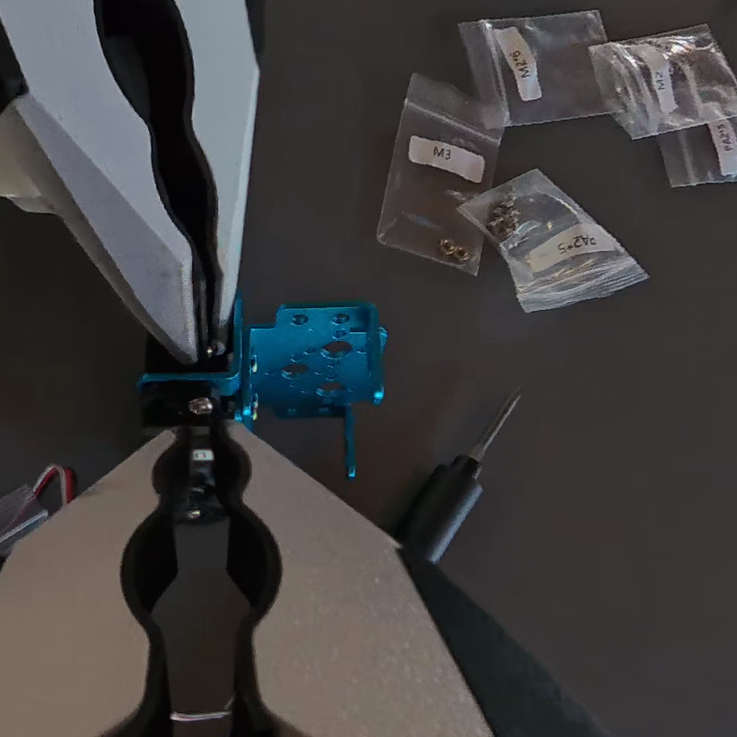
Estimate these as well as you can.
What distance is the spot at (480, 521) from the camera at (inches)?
Somewhere near 9.0 in.
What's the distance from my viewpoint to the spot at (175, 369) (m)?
About 0.154 m.
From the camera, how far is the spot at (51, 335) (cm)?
Somewhere near 19.1 cm.
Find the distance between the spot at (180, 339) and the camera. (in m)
0.147 m.
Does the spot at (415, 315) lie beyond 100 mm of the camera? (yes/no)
Yes
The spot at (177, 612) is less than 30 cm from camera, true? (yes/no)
Yes
